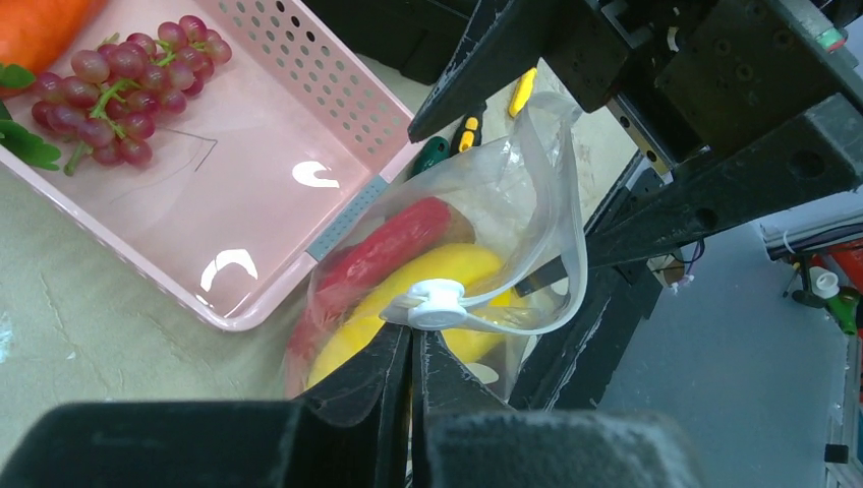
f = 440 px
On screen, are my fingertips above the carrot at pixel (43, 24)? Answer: No
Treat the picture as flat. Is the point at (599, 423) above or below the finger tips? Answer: Below
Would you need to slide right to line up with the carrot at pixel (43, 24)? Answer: No
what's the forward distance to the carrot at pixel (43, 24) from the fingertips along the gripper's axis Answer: About 20.1 cm
